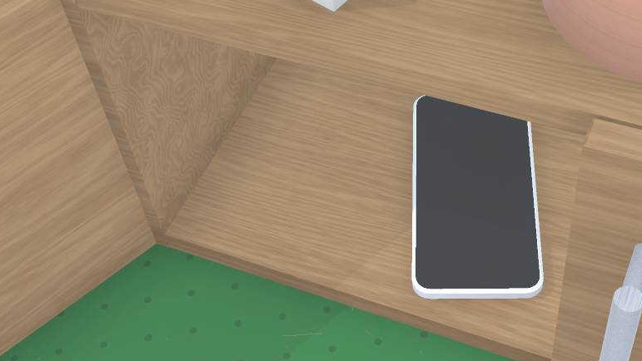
what is distance between the phone at (473, 204) and pixel (331, 87)
(A) 13.0 centimeters (B) 27.1 centimeters
(A) 13.0 centimeters
how far is it pixel (218, 130) to pixel (516, 130)
(A) 8.7 centimeters (B) 17.4 centimeters (C) 2.1 centimeters (D) 4.3 centimeters
(B) 17.4 centimeters
Determine whether pixel (164, 114) or pixel (331, 87) is closer to the camera.
(A) pixel (164, 114) (B) pixel (331, 87)
(A) pixel (164, 114)
What distance separates the phone at (473, 204) from the camera?
(A) 10.5 centimeters (B) 56.9 centimeters (C) 18.5 centimeters (D) 32.4 centimeters
(B) 56.9 centimeters
Give me the depth of pixel (554, 242).
(A) 29.9 centimeters (B) 55.8 centimeters
(B) 55.8 centimeters
Range to pixel (206, 217)?
(A) 59.3 centimeters (B) 124.6 centimeters (C) 28.2 centimeters
(A) 59.3 centimeters
Looking at this photo, what's the depth of pixel (516, 130)?
(A) 59.9 centimeters (B) 29.5 centimeters
(A) 59.9 centimeters
Looking at this photo, what's the depth of pixel (218, 130)?
(A) 61.7 centimeters (B) 41.8 centimeters (C) 19.2 centimeters (D) 28.3 centimeters
(A) 61.7 centimeters
